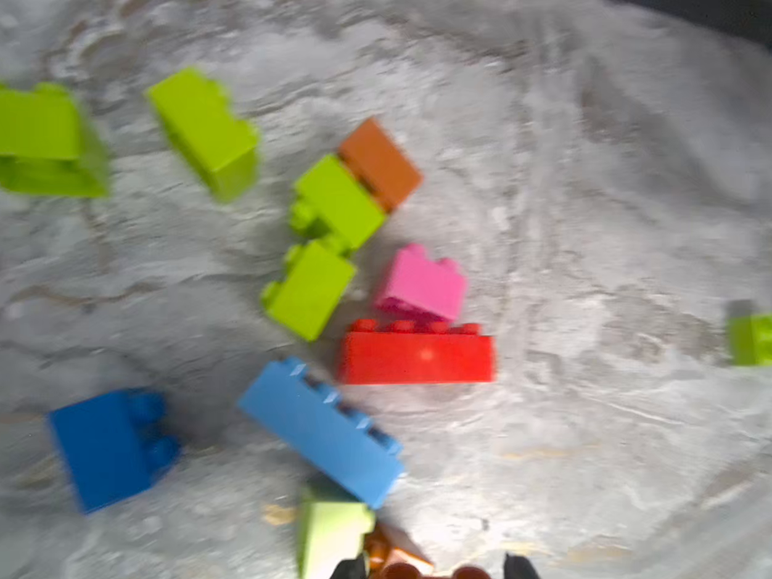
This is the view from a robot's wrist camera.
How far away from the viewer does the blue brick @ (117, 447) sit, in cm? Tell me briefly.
13.0 cm from the camera.
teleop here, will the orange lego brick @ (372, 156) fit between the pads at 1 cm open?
No
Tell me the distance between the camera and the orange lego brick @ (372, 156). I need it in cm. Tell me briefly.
Close to 16.3 cm.
